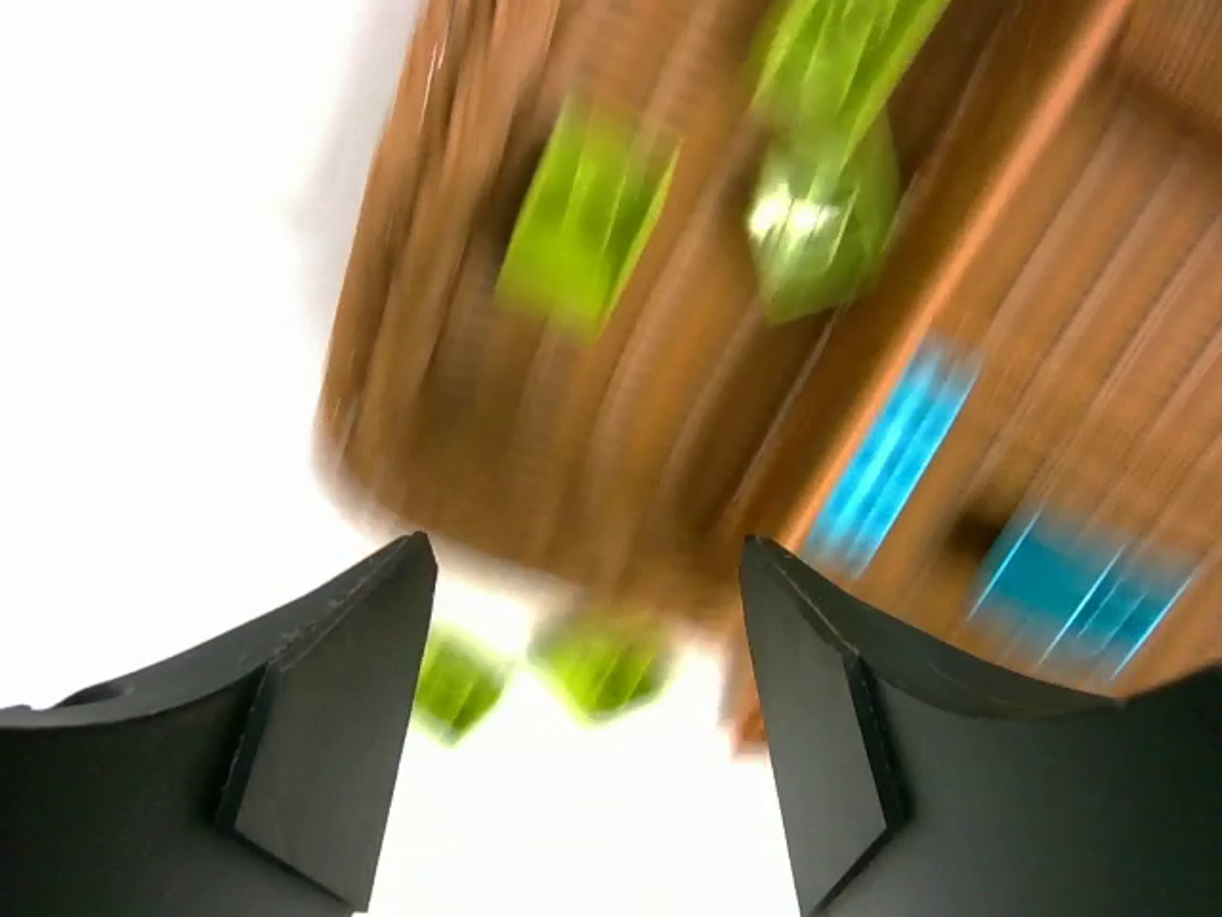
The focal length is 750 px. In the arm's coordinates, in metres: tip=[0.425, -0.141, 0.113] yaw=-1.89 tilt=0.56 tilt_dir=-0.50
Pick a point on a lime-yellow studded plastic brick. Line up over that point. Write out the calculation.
Lime-yellow studded plastic brick: at (596, 195)
Spot straight below the gripper: (562, 425)
Offset right in the image ≈ 0.010 m
Offset up in the image ≈ 0.069 m
Image right, in the arm's axes = (cos(yaw), sin(yaw)) = (cos(-1.89), sin(-1.89)) = (-0.314, -0.949)
Image up, in the arm's axes = (-sin(yaw), cos(yaw)) = (0.949, -0.314)
Move = offset right × image right + offset up × image up = 0.010 × (-0.314, -0.949) + 0.069 × (0.949, -0.314) = (0.062, -0.031) m
New position = tip + move = (0.425, -0.141) + (0.062, -0.031) = (0.487, -0.172) m
Distance to move = √(0.062² + (-0.031)²) = 0.069 m
Lined up already (within 0.02 m)? 0.069 ≥ 0.02, so no
